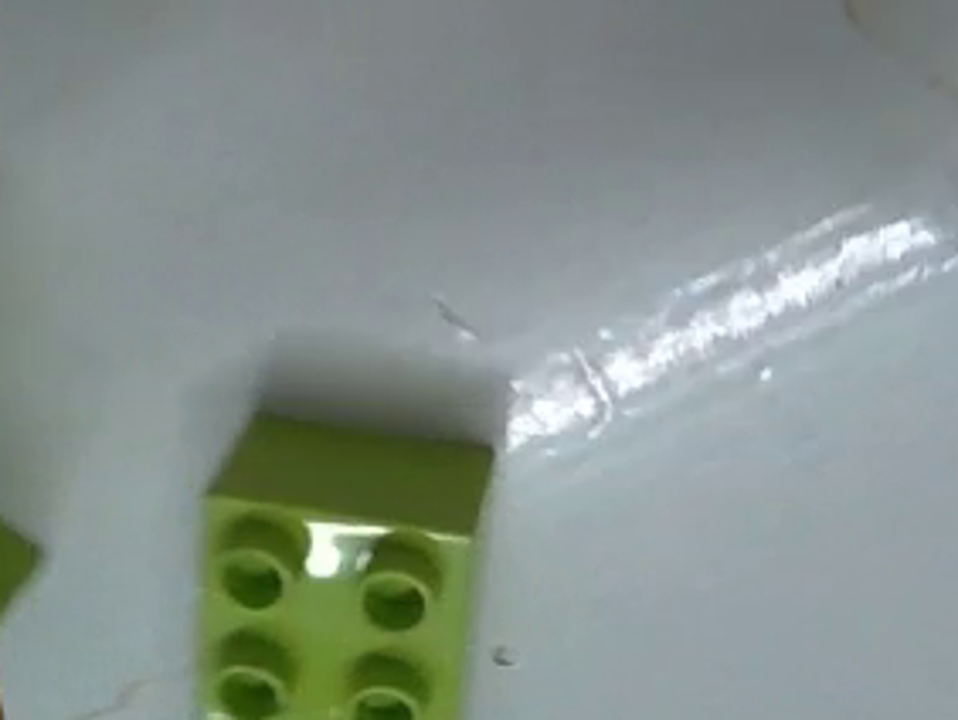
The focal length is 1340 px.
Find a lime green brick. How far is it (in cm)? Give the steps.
Position in the image: (344, 680)
Endpoints: (197, 666), (457, 695)
Size in pixels = √((457 − 197)² + (695 − 666)²) = 262 px
True size ≈ 3.1 cm
Distance from the camera = focal length × true size ÷ size in pixels = 1340 × 3.1 ÷ 262 = 15.9 cm
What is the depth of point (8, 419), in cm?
17.1
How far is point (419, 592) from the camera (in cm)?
15.5
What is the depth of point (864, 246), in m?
0.156
